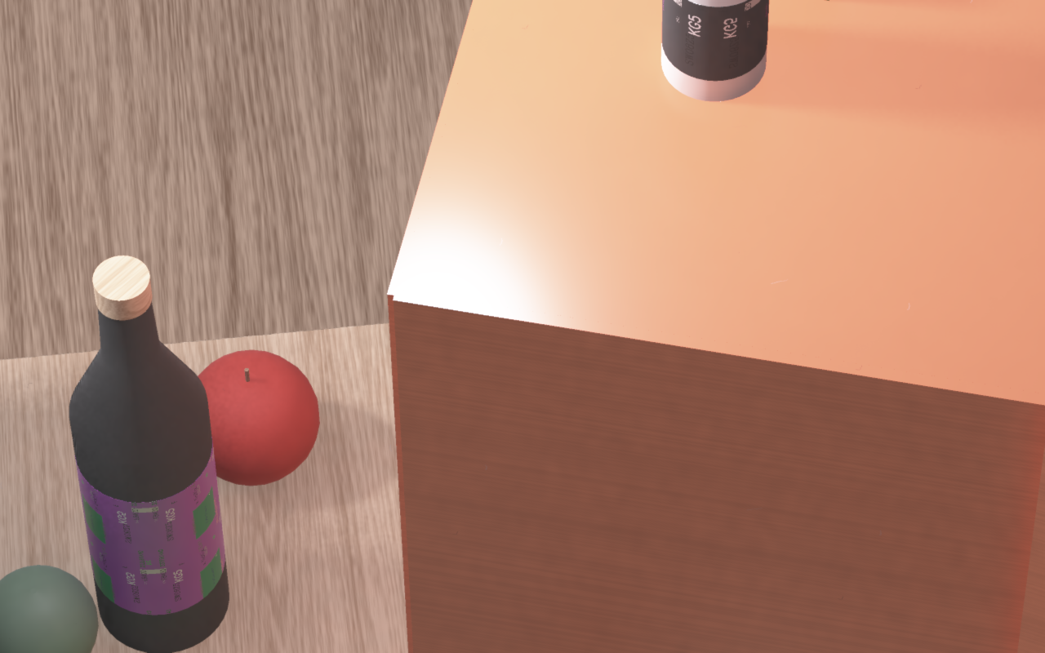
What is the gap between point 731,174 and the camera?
213.4cm

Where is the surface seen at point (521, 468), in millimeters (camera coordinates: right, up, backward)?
(-1, -67, -2175)

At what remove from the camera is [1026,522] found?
6.968 ft

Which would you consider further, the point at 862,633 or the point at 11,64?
the point at 11,64

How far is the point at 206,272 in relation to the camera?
384.7 centimetres

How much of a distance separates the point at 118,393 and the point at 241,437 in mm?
196

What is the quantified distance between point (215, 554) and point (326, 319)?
1.222 meters

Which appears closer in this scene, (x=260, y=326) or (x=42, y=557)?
(x=42, y=557)

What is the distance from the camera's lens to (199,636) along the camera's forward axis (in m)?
2.640

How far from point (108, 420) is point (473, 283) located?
0.441 m

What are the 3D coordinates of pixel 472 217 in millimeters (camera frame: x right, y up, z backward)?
(-23, 50, -2120)

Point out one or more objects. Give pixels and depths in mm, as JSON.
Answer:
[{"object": "bottle", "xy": [147, 476], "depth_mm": 2503}]

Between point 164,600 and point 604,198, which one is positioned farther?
point 164,600

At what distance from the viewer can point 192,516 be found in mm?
2550

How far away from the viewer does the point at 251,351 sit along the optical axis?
2.691 m

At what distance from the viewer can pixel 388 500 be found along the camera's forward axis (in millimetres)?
2704

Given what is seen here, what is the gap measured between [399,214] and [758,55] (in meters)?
1.745

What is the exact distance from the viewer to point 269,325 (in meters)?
3.812
